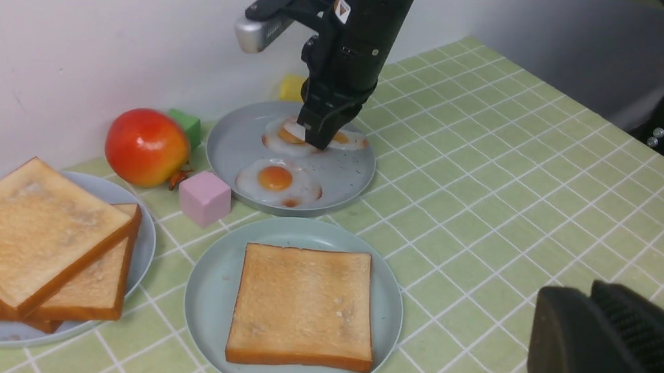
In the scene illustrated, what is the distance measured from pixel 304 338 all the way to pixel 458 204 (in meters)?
0.299

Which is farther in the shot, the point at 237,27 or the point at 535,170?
the point at 535,170

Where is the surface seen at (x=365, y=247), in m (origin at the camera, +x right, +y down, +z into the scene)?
(0.034, 0.063, 0.596)

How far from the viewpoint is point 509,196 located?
0.722 meters

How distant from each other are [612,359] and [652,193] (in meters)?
0.784

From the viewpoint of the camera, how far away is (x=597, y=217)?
2.346 feet

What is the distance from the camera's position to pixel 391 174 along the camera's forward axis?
2.351 ft

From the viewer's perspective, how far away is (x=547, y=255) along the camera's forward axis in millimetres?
648

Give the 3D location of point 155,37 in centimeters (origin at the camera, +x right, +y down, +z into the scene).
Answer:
(-18.0, -15.2, 60.5)

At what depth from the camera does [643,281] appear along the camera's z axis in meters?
0.636

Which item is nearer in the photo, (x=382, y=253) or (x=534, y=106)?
(x=382, y=253)

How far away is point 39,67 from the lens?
54.9cm

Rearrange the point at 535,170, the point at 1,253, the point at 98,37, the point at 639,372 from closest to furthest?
the point at 639,372
the point at 1,253
the point at 98,37
the point at 535,170

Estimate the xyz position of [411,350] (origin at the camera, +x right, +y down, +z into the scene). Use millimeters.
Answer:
(72, 148, 524)

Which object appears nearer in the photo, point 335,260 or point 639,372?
point 639,372

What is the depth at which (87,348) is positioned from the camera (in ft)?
1.561

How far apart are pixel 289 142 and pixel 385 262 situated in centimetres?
20.2

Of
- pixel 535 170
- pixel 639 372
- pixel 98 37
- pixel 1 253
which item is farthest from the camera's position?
pixel 535 170

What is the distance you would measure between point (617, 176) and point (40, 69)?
27.88 inches

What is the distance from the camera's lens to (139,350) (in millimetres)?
481

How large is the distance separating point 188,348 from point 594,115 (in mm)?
723

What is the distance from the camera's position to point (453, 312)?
56.4 centimetres

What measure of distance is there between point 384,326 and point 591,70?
44.29 inches
